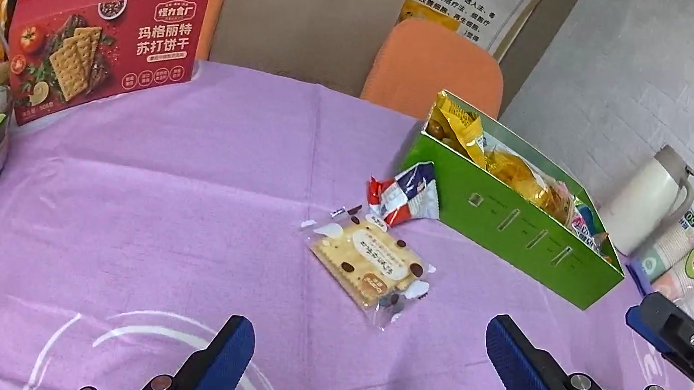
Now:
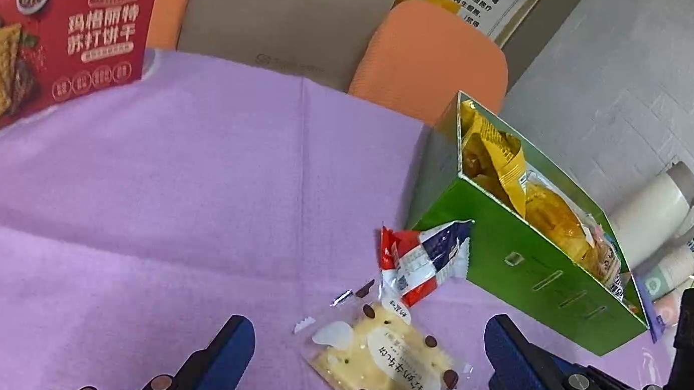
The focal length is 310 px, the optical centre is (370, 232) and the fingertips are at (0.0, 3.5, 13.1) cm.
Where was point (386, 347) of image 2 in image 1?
[366, 242]
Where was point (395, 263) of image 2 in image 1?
[379, 200]
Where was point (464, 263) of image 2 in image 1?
[435, 204]
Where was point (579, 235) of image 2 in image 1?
[531, 180]
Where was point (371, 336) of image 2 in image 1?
[355, 234]
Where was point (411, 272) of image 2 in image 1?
[389, 201]
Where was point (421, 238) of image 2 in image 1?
[396, 178]
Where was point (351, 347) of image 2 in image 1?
[340, 238]
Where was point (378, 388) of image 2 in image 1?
[357, 264]
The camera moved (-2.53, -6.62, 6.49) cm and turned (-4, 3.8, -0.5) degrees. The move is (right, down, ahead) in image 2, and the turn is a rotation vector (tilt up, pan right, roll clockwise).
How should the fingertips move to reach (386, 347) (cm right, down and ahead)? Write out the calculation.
Same point in image 1: (366, 242)
Lens distortion: small
Corrected for the turn = (366, 242) rotated by (4, -3.8, 0.5) degrees = (345, 220)
Disparity in y = 220 - 347 = -127 px
Pixels from centre = 220 - 232 = -12 px
Depth = (focal length * move down - pixels from centre * move ahead) / disparity = (310 * (-6.62) - (-12) * 6.49) / (-127) = (-2052.2 - (-77.88)) / (-127) = -1974.32 / (-127) = 15.5 cm
Right of the camera ~ 0.8 cm
Down from the camera ~ 6.0 cm
Offset = (right, down, depth) - fingertips = (0.8, 6.0, 15.5) - (0.0, 3.5, 13.1) = (0.8, 2.5, 2.4) cm
Would the fingertips close on that exact spot? no
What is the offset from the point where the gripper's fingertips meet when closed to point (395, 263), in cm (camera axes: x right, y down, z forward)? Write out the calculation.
Same point in image 1: (379, 200)
Lens distortion: small
Corrected for the turn = (379, 200) rotated by (4, -3.8, 0.5) degrees = (359, 178)
Disparity in y = 178 - 263 = -85 px
Pixels from centre = 178 - 232 = -54 px
Depth = (focal length * move down - pixels from centre * move ahead) / disparity = (310 * (-6.62) - (-54) * 6.49) / (-85) = (-2052.2 - (-350.46)) / (-85) = -1701.74 / (-85) = 20.0 cm
Right of the camera = (x - centre x) * depth / focal length = (395 - 370) * 20.0 / 310 = 1.6 cm
Down from the camera = (y - centre y) * depth / focal length = (263 - 232) * 20.0 / 310 = 2.0 cm
Offset = (right, down, depth) - fingertips = (1.6, 2.0, 20.0) - (0.0, 3.5, 13.1) = (1.6, -1.5, 6.9) cm
Would the fingertips close on that exact spot? no
